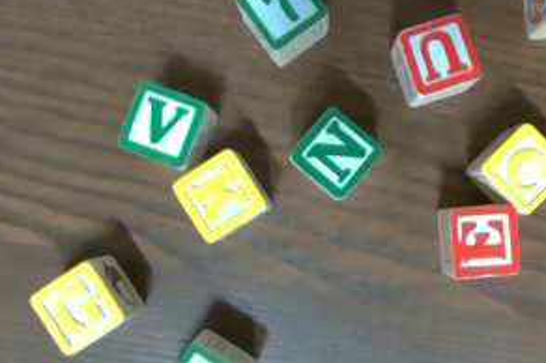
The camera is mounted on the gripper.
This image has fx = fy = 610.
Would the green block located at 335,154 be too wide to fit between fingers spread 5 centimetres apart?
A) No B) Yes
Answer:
A) No
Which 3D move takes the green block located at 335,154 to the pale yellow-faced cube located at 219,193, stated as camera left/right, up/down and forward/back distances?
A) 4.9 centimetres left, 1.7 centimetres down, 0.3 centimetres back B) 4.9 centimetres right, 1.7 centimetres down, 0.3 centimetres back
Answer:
A) 4.9 centimetres left, 1.7 centimetres down, 0.3 centimetres back
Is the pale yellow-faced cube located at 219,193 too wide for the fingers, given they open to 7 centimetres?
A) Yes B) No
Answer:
B) No
